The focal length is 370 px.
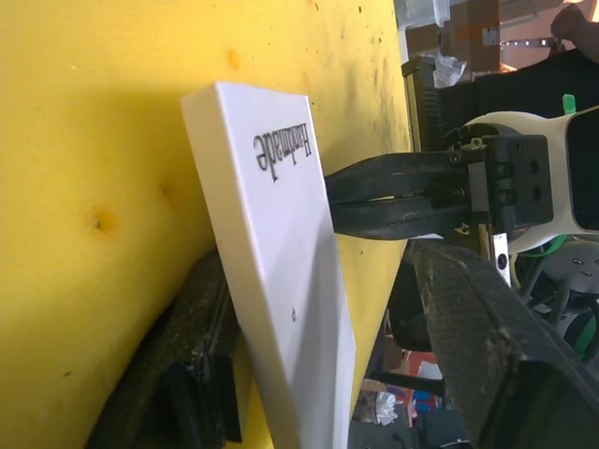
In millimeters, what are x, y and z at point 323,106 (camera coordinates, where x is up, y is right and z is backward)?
(46, 10, -146)

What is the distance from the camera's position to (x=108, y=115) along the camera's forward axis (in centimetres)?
6.0

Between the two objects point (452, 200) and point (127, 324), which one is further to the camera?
point (452, 200)

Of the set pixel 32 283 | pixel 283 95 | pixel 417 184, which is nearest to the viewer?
pixel 32 283

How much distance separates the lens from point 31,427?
49mm

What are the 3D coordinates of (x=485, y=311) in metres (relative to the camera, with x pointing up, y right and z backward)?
(-0.015, 0.032, -0.062)

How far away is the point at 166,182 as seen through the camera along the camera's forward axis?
69 mm

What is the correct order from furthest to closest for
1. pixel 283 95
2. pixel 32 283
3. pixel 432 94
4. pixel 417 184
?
pixel 432 94
pixel 417 184
pixel 283 95
pixel 32 283

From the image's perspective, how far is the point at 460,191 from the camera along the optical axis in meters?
0.14

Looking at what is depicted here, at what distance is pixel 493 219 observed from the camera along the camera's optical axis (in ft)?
0.46

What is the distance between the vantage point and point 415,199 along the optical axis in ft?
0.44

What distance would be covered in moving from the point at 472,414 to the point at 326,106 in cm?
11.8

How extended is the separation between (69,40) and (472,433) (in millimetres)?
95

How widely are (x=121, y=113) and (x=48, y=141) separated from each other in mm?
13

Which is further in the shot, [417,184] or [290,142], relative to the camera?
[417,184]

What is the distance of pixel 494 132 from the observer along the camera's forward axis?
5.87 inches

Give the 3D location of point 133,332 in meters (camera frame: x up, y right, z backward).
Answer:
(-0.019, -0.028, -0.062)

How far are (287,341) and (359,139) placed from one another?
0.15 m

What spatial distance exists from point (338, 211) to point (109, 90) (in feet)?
0.25

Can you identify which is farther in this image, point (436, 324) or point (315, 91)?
point (315, 91)

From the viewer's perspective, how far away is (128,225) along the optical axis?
6.2 centimetres

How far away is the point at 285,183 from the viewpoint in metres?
0.07
